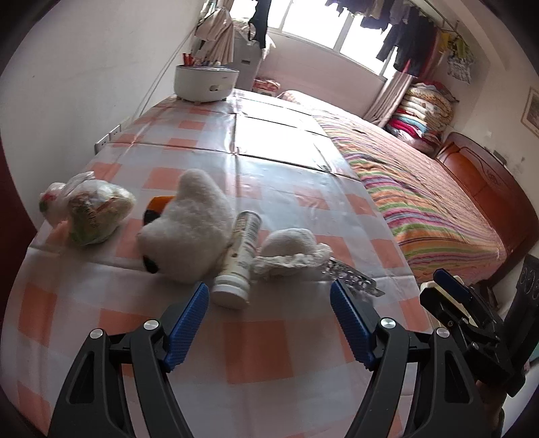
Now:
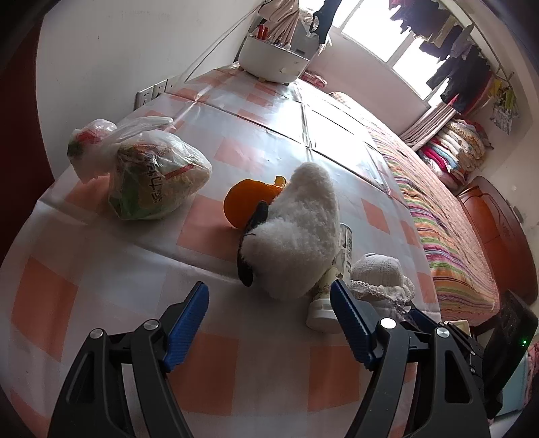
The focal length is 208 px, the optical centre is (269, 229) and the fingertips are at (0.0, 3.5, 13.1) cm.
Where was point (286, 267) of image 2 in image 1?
[163, 252]
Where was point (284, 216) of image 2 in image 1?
[162, 216]
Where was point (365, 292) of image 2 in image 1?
[265, 265]
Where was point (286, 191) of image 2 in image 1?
[174, 197]
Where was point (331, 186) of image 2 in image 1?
[206, 183]
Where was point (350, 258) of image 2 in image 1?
[252, 239]
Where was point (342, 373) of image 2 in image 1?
[263, 348]
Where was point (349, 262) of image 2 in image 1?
[249, 243]
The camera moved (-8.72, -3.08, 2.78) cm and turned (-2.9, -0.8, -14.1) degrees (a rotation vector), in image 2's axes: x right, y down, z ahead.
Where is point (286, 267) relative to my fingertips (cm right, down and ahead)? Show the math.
Same point in image 1: (163, 252)
Lens distortion: too large to triangulate
Depth by eye ~ 11.5 cm
Right of the camera = (x - centre x) * depth / focal length = (286 - 269) * 11.5 / 208 = 0.9 cm
Down from the camera = (y - centre y) * depth / focal length = (267 - 229) * 11.5 / 208 = 2.1 cm
Offset = (right, down, depth) - fingertips = (0.9, 2.1, 11.5) - (0.0, 3.5, 13.1) = (0.9, -1.4, -1.6) cm
Between the fingers? maybe
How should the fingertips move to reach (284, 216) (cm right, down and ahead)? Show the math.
Same point in image 1: (162, 216)
Lens distortion: too large to triangulate
Depth by eye ~ 12.5 cm
Right of the camera = (x - centre x) * depth / focal length = (284 - 269) * 12.5 / 208 = 0.9 cm
Down from the camera = (y - centre y) * depth / focal length = (216 - 229) * 12.5 / 208 = -0.8 cm
Offset = (right, down, depth) - fingertips = (0.9, -0.8, 12.5) - (0.0, 3.5, 13.1) = (0.9, -4.3, -0.6) cm
Between the fingers? no
